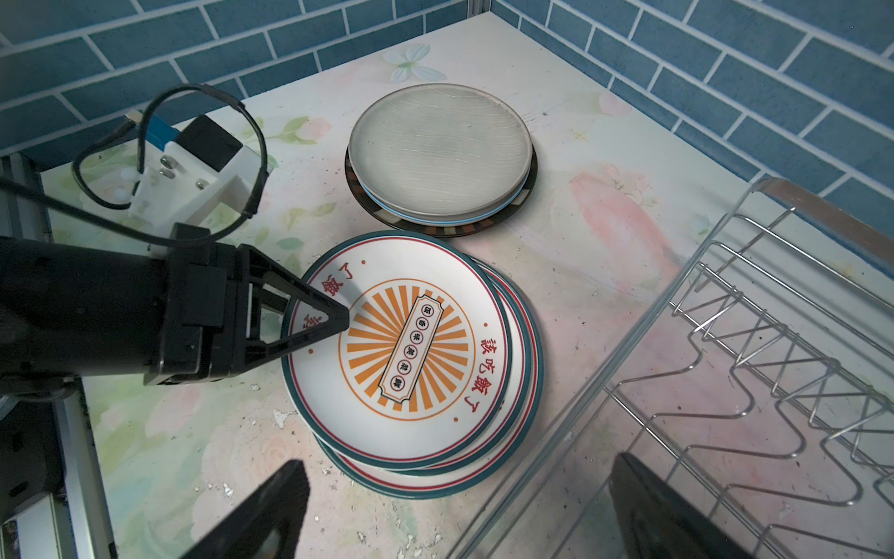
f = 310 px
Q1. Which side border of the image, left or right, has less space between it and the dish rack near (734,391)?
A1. right

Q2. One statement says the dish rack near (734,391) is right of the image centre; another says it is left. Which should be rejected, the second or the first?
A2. the second

